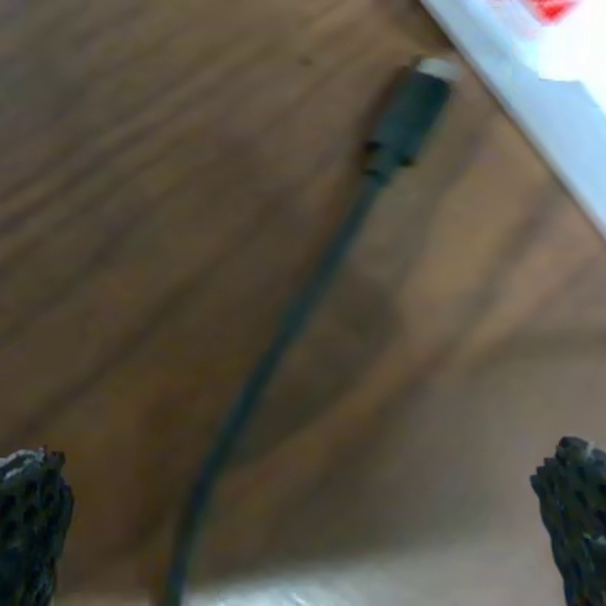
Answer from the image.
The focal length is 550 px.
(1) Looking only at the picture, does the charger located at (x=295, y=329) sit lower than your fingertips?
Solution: No.
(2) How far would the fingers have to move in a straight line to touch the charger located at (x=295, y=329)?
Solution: Approximately 38 mm.
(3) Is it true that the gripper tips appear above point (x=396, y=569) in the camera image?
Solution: Yes.
